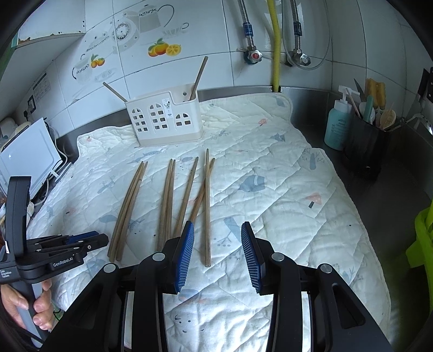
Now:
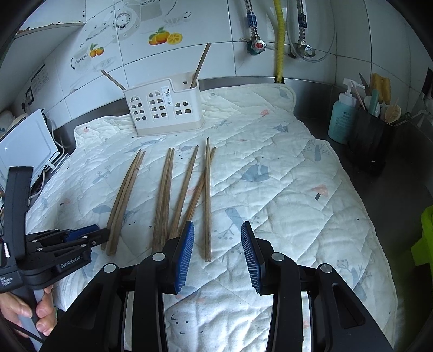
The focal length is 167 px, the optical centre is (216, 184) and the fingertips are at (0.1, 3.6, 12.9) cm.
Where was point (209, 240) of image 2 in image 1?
[209, 247]
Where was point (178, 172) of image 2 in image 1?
[179, 183]
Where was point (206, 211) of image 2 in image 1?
[206, 221]
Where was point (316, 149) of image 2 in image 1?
[311, 158]
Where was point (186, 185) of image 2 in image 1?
[187, 196]
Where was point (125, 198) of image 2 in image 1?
[129, 208]
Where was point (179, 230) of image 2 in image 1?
[180, 233]
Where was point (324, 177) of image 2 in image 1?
[318, 185]
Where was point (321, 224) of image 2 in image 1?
[313, 231]
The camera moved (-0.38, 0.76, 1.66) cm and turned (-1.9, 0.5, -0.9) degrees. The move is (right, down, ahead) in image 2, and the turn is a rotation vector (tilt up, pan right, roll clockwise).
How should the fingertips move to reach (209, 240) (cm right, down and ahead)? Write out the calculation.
Same point in image 1: (209, 247)
Lens distortion: small
Without the rotation = (209, 247) rotated by (1.9, -0.5, 0.9) degrees = (207, 241)
Shift in x = 207 − 209 = -2 px, too small to triangulate
Depth ≈ 17.2 cm
Right of the camera ≈ -0.7 cm
Down from the camera ≈ 6.0 cm
Offset = (right, down, depth) − fingertips = (-0.7, 6.0, 17.2) − (0.1, 3.6, 12.9) = (-0.8, 2.4, 4.3) cm
Between the fingers? no
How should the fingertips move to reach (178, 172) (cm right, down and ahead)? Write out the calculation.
Same point in image 1: (179, 183)
Lens distortion: small
Without the rotation = (179, 183) rotated by (1.9, -0.5, 0.9) degrees = (178, 177)
Shift in y = 177 − 172 = 5 px, too small to triangulate
Depth ≈ 27.5 cm
Right of the camera = (x − centre x) × depth / focal length = (178 − 216) × 27.5 / 167 = -6.3 cm
Down from the camera = (y − centre y) × depth / focal length = (172 − 184) × 27.5 / 167 = -2.0 cm
Offset = (right, down, depth) − fingertips = (-6.3, -2.0, 27.5) − (0.1, 3.6, 12.9) = (-6.4, -5.6, 14.6) cm
Between the fingers? no
